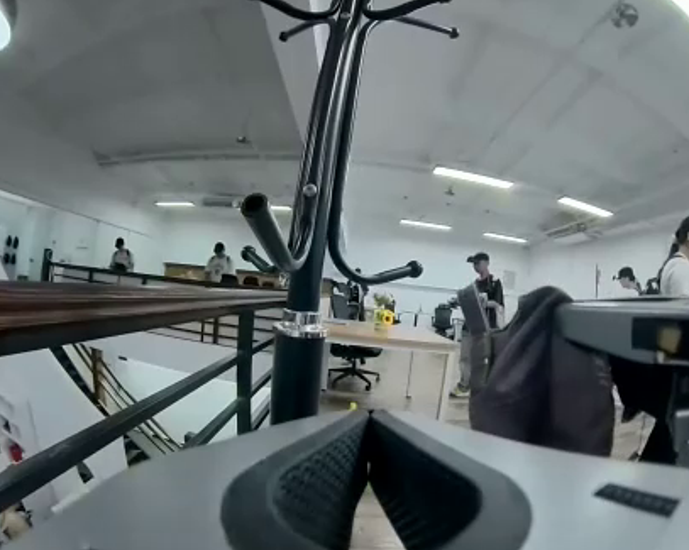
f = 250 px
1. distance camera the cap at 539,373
Roughly 5.8 inches
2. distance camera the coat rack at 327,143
Roughly 9.3 inches
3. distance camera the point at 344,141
Roughly 10.2 inches
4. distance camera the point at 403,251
Roughly 208.6 inches
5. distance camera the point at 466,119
Roughly 115.2 inches
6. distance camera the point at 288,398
Roughly 8.8 inches
